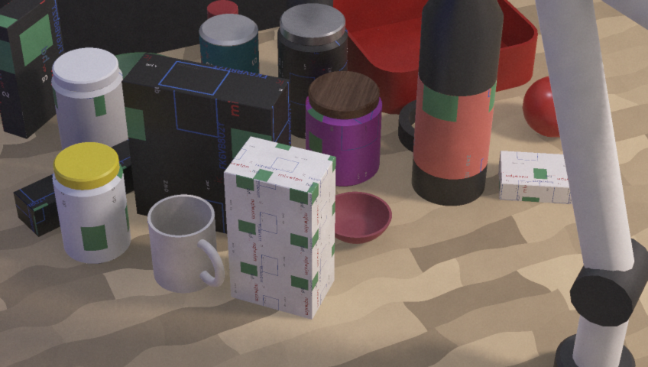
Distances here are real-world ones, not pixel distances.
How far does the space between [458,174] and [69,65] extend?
0.469 meters

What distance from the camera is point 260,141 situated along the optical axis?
1.242 m

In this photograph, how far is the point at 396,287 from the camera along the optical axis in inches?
52.06

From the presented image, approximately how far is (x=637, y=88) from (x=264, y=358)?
0.687m

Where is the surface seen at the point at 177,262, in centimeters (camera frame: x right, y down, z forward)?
(-15.4, 8.3, 128.6)

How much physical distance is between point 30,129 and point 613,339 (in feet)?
2.543

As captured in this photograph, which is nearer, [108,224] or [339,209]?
[108,224]

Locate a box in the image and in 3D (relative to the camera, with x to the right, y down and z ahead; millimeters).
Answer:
[280,225], at (-43, 42, 1218)

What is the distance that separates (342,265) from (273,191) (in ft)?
0.621

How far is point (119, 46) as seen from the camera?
197.7 cm

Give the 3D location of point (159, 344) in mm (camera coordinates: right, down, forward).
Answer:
(-169, 165, 1253)

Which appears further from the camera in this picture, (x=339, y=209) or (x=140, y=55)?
(x=140, y=55)

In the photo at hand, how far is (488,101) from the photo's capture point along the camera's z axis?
4.453 feet

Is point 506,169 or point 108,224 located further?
point 506,169

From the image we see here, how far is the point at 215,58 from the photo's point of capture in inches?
59.92

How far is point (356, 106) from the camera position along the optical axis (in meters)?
1.392

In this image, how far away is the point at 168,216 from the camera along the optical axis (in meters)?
1.328

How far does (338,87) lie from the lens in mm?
1422
